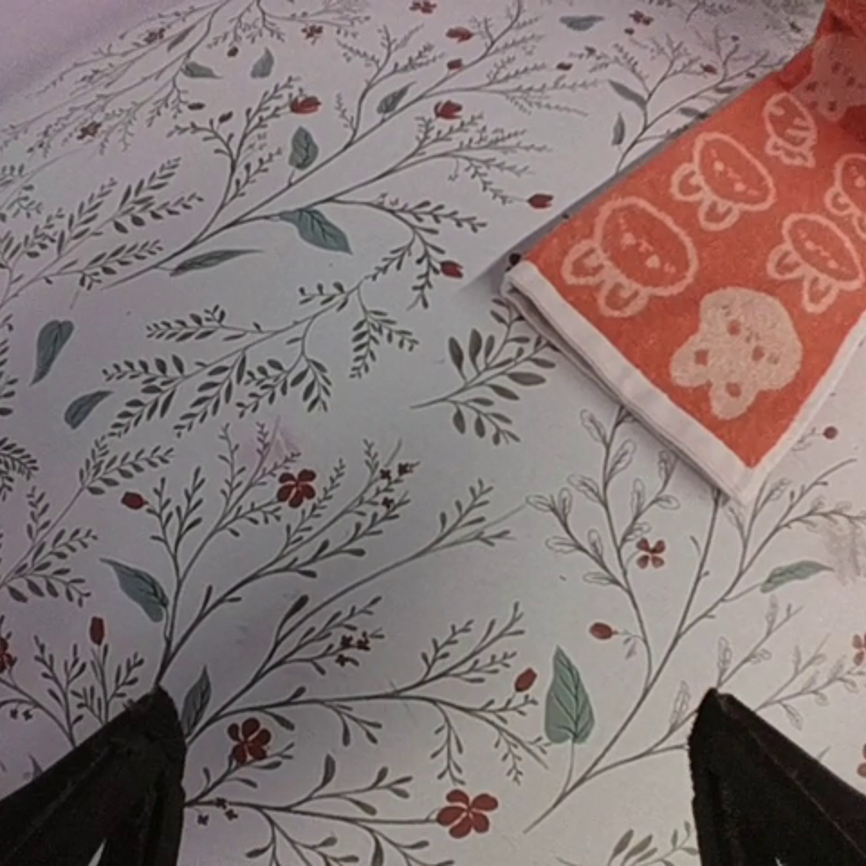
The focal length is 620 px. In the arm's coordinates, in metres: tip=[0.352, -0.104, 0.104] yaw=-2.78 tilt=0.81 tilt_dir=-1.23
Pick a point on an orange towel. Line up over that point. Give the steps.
Orange towel: at (722, 280)
Where the gripper would land: (432, 695)
Offset right in the image ≈ 0.124 m
Offset up in the image ≈ 0.159 m
Image right, in the arm's axes = (cos(yaw), sin(yaw)) = (cos(-2.78), sin(-2.78)) = (-0.935, -0.354)
Image up, in the arm's axes = (-sin(yaw), cos(yaw)) = (0.354, -0.935)
Move = offset right * image right + offset up * image up = 0.124 * (-0.935, -0.354) + 0.159 * (0.354, -0.935) = (-0.060, -0.193) m
Target = tip + move = (0.352, -0.104) + (-0.060, -0.193) = (0.292, -0.297) m
Distance to move = sqrt((-0.060)^2 + (-0.193)^2) = 0.202 m
Lined up before moving (within 0.02 m)? 0.202 >= 0.02, so no
